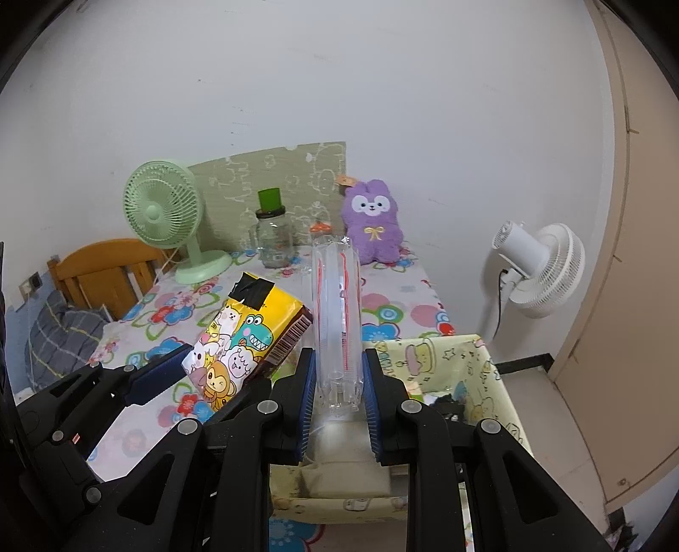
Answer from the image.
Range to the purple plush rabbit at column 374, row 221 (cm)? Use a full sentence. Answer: The camera is separated from the purple plush rabbit at column 374, row 221 by 58.1 cm.
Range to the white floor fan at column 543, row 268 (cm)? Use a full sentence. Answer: The camera is separated from the white floor fan at column 543, row 268 by 53.0 cm.
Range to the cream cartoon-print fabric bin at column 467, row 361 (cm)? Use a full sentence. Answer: The camera is separated from the cream cartoon-print fabric bin at column 467, row 361 by 24.5 cm.
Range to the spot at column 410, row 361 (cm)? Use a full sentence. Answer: The camera is separated from the spot at column 410, row 361 by 24.9 cm.
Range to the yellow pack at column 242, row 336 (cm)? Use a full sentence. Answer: The camera is separated from the yellow pack at column 242, row 336 by 12.6 cm.
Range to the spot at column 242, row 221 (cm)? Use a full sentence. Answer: The camera is separated from the spot at column 242, row 221 by 70.7 cm.
